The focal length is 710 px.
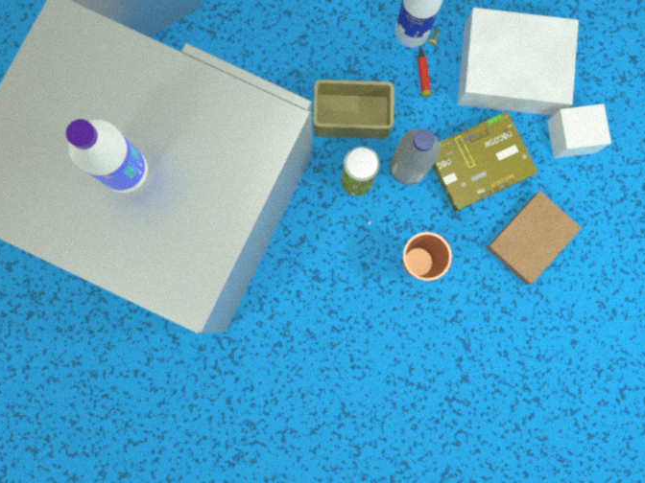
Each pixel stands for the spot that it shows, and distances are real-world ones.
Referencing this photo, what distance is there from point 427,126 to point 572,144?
23.6cm

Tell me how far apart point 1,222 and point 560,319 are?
0.855 meters

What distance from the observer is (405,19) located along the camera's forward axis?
1.137 metres

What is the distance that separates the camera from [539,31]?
3.796 feet

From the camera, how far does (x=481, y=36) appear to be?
1155 mm

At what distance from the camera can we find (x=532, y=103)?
1.163 metres

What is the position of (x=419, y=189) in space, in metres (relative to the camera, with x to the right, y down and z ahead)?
(0.164, -0.088, 1.192)

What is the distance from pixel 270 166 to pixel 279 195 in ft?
0.341

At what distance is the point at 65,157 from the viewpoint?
3.053ft

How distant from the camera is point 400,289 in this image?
117.1 centimetres

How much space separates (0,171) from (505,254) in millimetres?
756

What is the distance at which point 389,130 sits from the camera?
115.7 cm

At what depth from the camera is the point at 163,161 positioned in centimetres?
93.2

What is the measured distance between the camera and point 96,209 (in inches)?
36.33

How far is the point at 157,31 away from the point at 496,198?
0.639 m

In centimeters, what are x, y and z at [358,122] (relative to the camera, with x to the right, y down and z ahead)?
(6.1, -20.2, 120.1)

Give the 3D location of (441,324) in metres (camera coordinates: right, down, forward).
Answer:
(0.195, 0.136, 1.165)

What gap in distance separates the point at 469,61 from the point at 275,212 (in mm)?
402
